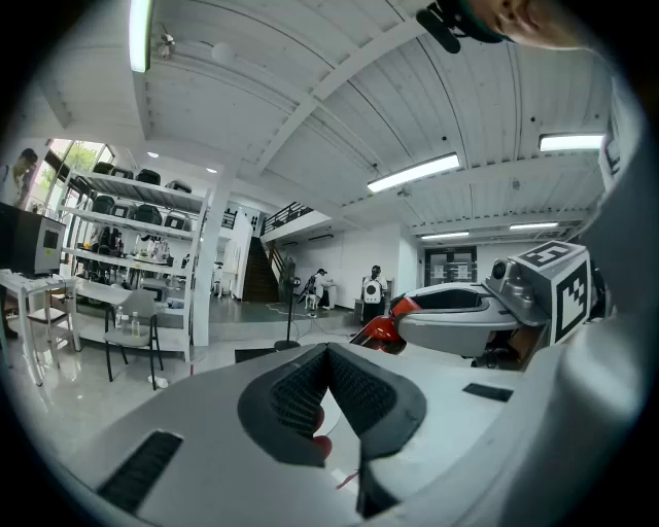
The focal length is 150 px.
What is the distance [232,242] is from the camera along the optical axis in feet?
17.242

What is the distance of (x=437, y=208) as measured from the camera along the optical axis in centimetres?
309.1

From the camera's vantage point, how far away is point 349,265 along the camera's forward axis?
4778 mm

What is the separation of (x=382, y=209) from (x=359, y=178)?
1.227 meters

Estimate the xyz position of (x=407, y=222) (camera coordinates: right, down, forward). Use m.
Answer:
(2.157, -1.135, 4.005)

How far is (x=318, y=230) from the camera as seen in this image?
5.381 m

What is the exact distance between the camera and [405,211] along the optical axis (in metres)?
3.420

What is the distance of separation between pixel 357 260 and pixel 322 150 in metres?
3.198

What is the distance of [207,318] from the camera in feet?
5.908

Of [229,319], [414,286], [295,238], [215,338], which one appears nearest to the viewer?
[215,338]

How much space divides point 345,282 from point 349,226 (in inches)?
68.70

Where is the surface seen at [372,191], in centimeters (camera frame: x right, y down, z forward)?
(82.9, -140.3, 283.2)

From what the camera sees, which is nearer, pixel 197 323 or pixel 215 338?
pixel 197 323

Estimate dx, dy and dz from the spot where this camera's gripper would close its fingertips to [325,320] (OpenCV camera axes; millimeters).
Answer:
(-100, 1263, 3330)

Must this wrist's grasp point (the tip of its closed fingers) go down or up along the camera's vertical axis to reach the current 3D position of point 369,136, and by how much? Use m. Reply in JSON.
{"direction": "up", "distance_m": 1.636}

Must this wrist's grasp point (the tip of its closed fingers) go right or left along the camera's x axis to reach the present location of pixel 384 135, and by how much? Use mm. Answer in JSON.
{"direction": "right", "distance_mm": 662}

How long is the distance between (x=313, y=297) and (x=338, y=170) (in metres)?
3.281

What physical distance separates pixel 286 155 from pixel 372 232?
10.130 ft

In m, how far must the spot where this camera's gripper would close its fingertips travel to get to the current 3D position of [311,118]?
2.188

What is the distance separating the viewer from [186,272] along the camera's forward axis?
4.331 ft

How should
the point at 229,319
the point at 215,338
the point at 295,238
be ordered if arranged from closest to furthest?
the point at 215,338, the point at 229,319, the point at 295,238

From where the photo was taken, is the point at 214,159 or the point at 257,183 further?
the point at 257,183

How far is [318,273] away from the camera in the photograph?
14.988 ft

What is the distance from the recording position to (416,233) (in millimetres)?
4272

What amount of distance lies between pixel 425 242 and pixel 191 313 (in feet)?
22.524

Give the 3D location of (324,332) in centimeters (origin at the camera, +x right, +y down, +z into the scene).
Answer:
(-10.9, 151.2, 319.9)

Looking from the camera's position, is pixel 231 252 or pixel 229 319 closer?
pixel 229 319
